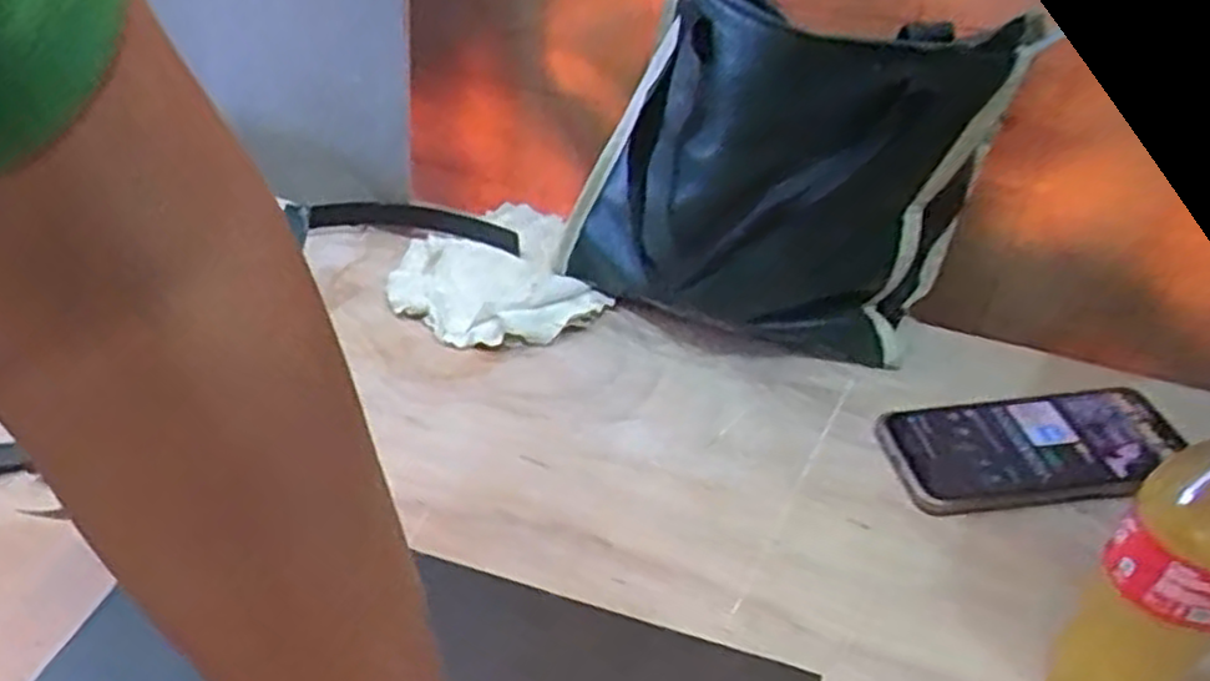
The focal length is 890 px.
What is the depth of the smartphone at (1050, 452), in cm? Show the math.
Opposite edges: (893, 468), (1182, 436)
Real span across the view ~ 18.0 cm
Span in pixels = sqrt((1182 - 893)**2 + (468 - 436)**2) = 291 px
Distance from the camera = focal length * real span / span in pixels = 890 * 18.0 / 291 = 55.1 cm
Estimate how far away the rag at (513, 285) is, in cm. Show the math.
Opposite edges: (386, 300), (614, 300)
Real span across the view ~ 18.6 cm
Span in pixels = 614 - 386 = 228 px
Distance from the camera = focal length * real span / span in pixels = 890 * 18.6 / 228 = 72.6 cm
